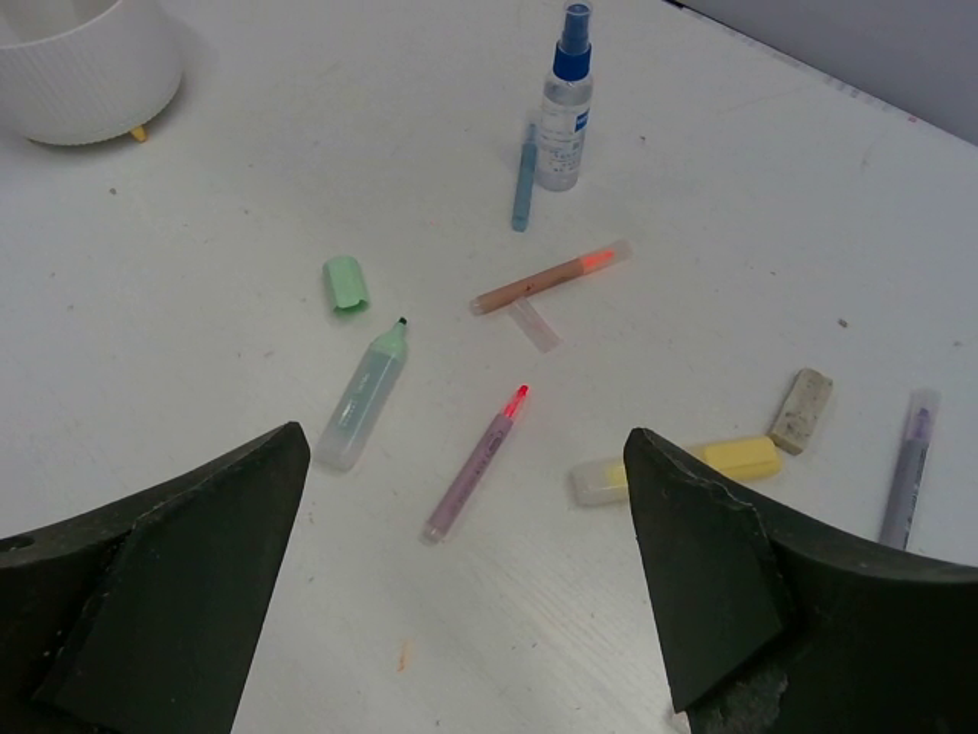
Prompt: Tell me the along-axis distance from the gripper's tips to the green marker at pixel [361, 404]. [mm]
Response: 127 mm in the pointing direction.

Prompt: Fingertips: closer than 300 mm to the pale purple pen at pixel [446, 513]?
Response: yes

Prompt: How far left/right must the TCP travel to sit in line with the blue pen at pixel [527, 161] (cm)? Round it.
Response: Roughly 3 cm to the right for the blue pen at pixel [527, 161].

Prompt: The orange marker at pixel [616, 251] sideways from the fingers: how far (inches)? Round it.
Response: Around 4 in to the right.

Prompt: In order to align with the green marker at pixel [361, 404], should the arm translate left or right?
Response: Left, as far as I can tell.

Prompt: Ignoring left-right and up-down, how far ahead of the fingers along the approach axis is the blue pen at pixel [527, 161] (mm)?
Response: 331 mm or so.

